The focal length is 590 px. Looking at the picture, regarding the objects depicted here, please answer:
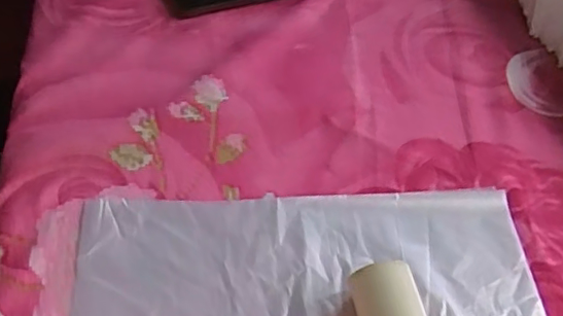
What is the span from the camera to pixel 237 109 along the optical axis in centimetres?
47.5

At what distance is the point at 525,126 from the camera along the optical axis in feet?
1.617

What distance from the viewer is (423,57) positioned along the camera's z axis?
533 mm

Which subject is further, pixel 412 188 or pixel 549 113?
pixel 549 113

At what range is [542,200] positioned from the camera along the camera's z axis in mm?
452

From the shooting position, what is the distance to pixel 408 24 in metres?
0.556

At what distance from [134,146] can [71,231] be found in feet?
0.259

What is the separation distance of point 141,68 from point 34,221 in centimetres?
16.4

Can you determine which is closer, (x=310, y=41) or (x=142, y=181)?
(x=142, y=181)

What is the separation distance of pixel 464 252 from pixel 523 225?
0.167 feet

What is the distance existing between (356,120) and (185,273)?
7.22 inches

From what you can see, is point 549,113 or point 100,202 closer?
point 100,202

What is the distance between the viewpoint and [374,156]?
0.463 meters

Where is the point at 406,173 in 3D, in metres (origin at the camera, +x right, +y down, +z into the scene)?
(0.093, 0.012, 0.457)

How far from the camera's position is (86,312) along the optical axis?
366 mm

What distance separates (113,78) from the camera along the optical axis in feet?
1.591

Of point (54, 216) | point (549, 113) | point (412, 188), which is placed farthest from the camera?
point (549, 113)

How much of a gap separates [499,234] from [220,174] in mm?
201

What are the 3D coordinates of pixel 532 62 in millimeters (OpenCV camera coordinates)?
(220, -85, 542)

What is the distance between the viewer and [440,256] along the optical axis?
0.417 metres

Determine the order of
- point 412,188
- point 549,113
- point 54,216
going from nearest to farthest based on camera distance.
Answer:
point 54,216 → point 412,188 → point 549,113

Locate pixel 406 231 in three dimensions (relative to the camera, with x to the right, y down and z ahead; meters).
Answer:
(0.087, 0.051, 0.426)

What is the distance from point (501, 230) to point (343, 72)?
179 millimetres
